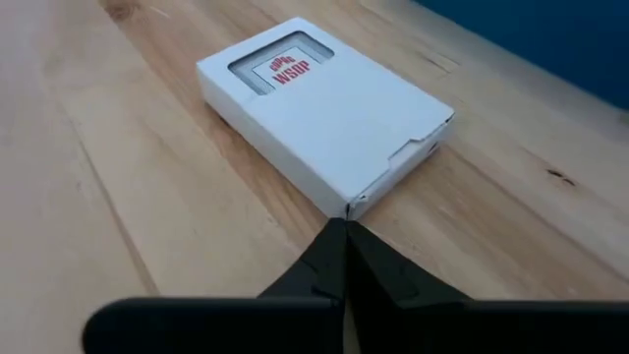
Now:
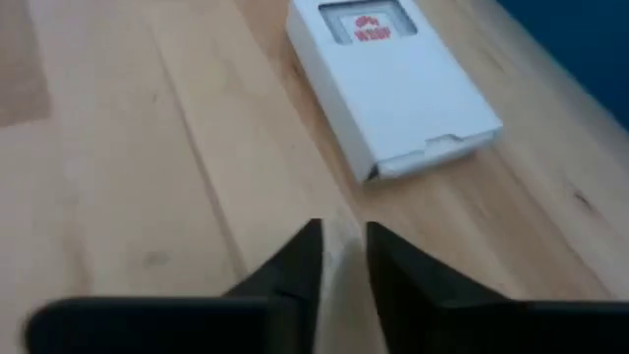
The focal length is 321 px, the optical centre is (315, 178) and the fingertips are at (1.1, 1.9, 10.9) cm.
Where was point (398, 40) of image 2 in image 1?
[319, 68]
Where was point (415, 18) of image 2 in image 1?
[325, 41]
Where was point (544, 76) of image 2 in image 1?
[482, 54]
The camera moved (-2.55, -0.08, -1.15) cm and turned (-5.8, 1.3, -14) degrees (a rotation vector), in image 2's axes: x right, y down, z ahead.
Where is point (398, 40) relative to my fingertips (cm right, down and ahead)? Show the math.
Match in image 1: (319, 68)
Lens distortion: small
With the camera's turn undone = (319, 68) rotated by (5.8, -1.3, 14) degrees = (343, 34)
Disparity in x = 343 - 398 = -55 px
Pixels from centre = 343 - 315 = 28 px
Depth = (focal length · move right - pixels from centre · move ahead) / disparity = (321 · (-2.55) - 28 · (-1.15)) / (-55) = (-818.55 - (-32.2)) / (-55) = -786.35 / (-55) = 14.3 cm
Right of the camera = (x - centre x) · depth / focal length = (398 - 315) · 14.3 / 321 = 3.7 cm
Down from the camera = (y - centre y) · depth / focal length = (40 - 178) · 14.3 / 321 = -6.1 cm
From the fingertips = (right, down, depth) - fingertips = (3.7, -6.1, 14.3) - (1.1, 1.9, 10.9) = (2.6, -8.0, 3.4) cm
Between the fingers? no
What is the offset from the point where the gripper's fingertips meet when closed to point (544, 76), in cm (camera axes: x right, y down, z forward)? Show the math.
Match in image 1: (482, 54)
Lens distortion: small
With the camera's turn undone = (482, 54) rotated by (5.8, -1.3, 14) degrees = (509, 63)
Disparity in x = 509 - 544 = -35 px
Pixels from centre = 509 - 315 = 194 px
Depth = (focal length · move right - pixels from centre · move ahead) / disparity = (321 · (-2.55) - 194 · (-1.15)) / (-35) = (-818.55 - (-223.1)) / (-35) = -595.45 / (-35) = 17.0 cm
Right of the camera ≈ 12.3 cm
Down from the camera ≈ -5.5 cm
From the fingertips = (right, down, depth) - fingertips = (12.3, -5.5, 17.0) - (1.1, 1.9, 10.9) = (11.2, -7.4, 6.1) cm
Between the fingers? no
